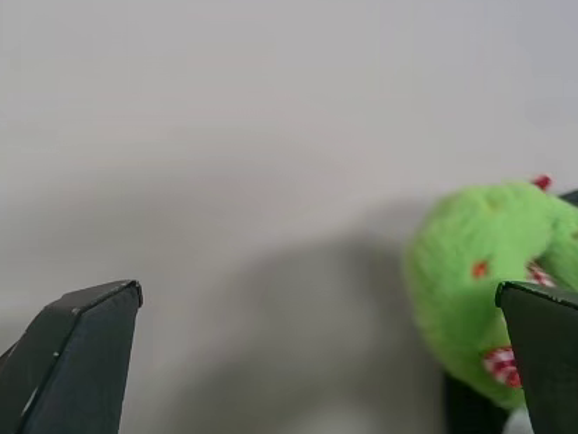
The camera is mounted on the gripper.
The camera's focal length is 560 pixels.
viewer distance to the point at <218, 295>: 15.0 cm
the point at <309, 327> camera range: 15.0 cm
camera depth of the point at <289, 382>: 13.8 cm
distance from camera to the point at <540, 275>: 12.9 cm
viewer distance to the point at <448, 358>: 12.2 cm
distant one of the point at <94, 333>, the point at <507, 337>: The point at <507, 337>
